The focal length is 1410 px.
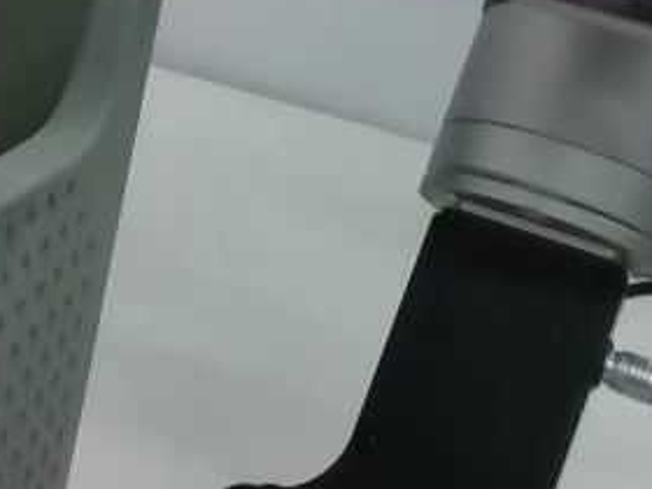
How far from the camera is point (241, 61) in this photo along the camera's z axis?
900mm

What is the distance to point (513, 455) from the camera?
0.283 m

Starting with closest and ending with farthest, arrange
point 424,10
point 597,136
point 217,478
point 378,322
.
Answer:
1. point 597,136
2. point 217,478
3. point 378,322
4. point 424,10

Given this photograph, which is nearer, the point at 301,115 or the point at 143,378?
the point at 143,378

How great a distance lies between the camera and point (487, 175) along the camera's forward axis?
28.6 cm

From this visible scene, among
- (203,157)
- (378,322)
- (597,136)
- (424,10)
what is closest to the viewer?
(597,136)

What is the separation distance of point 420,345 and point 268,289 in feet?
1.077

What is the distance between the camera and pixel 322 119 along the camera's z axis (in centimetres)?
86.7

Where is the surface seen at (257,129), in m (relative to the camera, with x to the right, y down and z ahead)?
(-0.040, -0.067, 0.825)

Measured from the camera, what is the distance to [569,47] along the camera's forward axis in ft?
0.915

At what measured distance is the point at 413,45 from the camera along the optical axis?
866 mm

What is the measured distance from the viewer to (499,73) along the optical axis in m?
0.288

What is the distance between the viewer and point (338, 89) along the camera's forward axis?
88.9 cm

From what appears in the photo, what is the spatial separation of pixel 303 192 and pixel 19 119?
1.219 feet

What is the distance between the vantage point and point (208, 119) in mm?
820

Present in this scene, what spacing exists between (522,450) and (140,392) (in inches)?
9.75

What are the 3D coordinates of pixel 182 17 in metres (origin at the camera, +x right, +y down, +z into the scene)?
(-0.091, -0.145, 0.903)

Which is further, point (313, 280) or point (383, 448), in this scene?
point (313, 280)

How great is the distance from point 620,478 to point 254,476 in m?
0.143

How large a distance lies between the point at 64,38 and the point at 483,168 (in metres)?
0.130

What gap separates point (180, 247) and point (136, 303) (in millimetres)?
68

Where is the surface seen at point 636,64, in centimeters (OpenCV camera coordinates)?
(6.0, -3.5, 27.6)

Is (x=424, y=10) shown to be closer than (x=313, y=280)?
No
